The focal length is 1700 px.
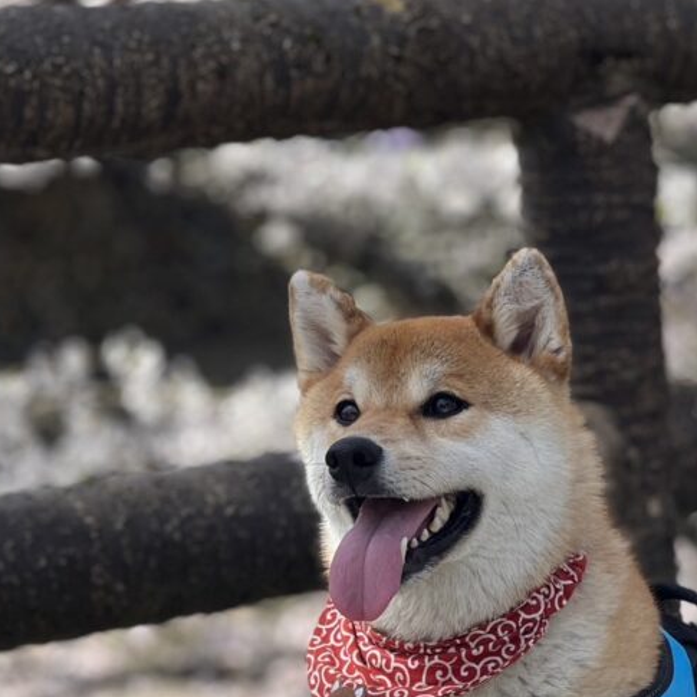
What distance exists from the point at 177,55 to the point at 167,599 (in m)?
1.13

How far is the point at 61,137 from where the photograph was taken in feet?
11.2

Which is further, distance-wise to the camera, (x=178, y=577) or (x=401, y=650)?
(x=178, y=577)

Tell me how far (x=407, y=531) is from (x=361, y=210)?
8.36 meters

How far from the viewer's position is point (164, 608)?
11.8 feet

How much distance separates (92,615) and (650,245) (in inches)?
61.3

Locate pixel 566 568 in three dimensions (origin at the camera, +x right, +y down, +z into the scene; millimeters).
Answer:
(343, 345, 2647)

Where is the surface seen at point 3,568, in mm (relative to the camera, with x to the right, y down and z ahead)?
(-688, 439, 3386)

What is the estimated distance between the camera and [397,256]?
35.0ft

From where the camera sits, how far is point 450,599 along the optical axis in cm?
261

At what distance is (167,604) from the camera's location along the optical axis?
3.58 m

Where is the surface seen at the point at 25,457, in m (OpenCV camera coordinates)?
(-1.65, 0.56, 8.69)

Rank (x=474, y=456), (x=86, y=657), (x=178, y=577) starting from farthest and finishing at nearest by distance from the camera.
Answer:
(x=86, y=657) → (x=178, y=577) → (x=474, y=456)

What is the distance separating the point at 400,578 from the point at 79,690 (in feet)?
23.8

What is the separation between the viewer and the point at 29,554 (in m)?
3.42

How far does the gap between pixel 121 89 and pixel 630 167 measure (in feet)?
4.02

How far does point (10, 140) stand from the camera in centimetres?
335

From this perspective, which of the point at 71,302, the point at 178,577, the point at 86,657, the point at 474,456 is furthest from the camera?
the point at 71,302

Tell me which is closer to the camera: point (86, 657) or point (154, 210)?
point (86, 657)

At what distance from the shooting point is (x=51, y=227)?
39.6 feet

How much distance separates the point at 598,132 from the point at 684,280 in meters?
6.59

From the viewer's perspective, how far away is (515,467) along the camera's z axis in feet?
8.63

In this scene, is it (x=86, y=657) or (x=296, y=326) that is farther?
(x=86, y=657)
